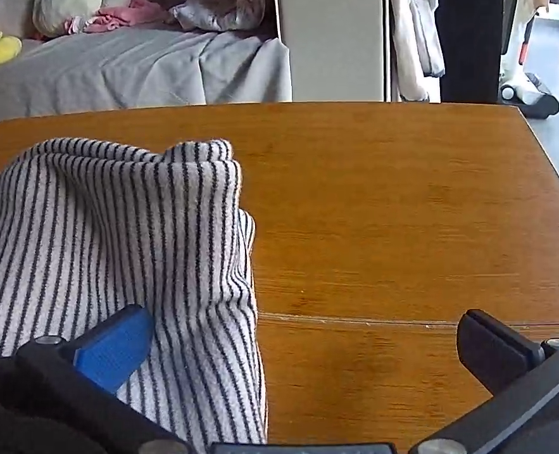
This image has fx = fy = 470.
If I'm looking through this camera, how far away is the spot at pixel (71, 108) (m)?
1.153 meters
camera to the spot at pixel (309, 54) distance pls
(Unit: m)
0.967 meters
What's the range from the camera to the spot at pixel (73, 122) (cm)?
44.9 centimeters
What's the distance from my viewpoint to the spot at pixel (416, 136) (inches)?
13.3 inches
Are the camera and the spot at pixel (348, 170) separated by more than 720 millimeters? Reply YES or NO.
NO
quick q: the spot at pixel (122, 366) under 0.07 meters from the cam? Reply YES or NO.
NO
